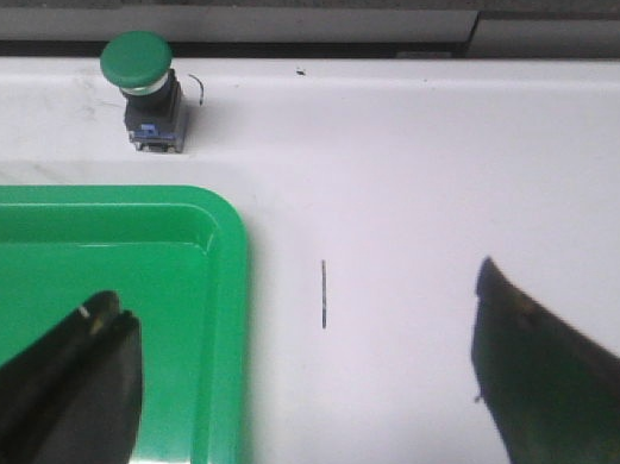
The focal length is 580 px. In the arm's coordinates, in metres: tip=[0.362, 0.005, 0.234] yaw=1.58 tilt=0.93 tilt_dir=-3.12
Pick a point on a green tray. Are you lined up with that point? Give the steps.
Green tray: at (6, 257)
Where the gripper would land if it went straight down: (314, 462)
Error right in the picture: about -0.170 m
Error up in the picture: about 0.105 m
Picture right, in the arm's axes = (cos(yaw), sin(yaw)) = (cos(1.58), sin(1.58)) = (-0.009, 1.000)
Picture up, in the arm's axes = (-sin(yaw), cos(yaw)) = (-1.000, -0.009)
Move = error right * picture right + error up * picture up = -0.170 * (-0.009, 1.000) + 0.105 * (-1.000, -0.009) = (-0.103, -0.171) m
Goal = tip + move = (0.362, 0.005) + (-0.103, -0.171) = (0.259, -0.166) m
Distance to move = sqrt((-0.103)^2 + (-0.171)^2) = 0.200 m
Lined up (within 0.02 m)? 0.200 >= 0.02, so no
